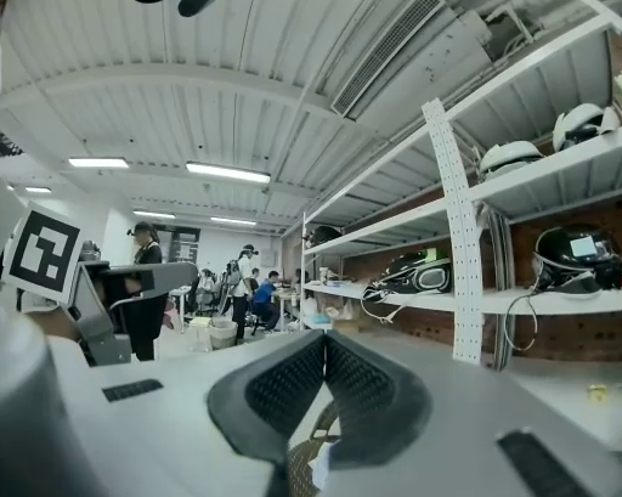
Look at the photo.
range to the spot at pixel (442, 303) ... 2.0 feet
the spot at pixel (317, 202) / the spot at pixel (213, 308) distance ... 12.6 feet
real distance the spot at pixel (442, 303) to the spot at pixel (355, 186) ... 3.5 feet
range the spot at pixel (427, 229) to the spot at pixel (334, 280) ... 3.5 feet
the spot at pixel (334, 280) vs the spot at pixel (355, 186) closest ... the spot at pixel (355, 186)
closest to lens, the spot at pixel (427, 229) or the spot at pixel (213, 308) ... the spot at pixel (427, 229)
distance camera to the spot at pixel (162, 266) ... 0.5 feet
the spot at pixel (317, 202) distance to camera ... 12.6 feet
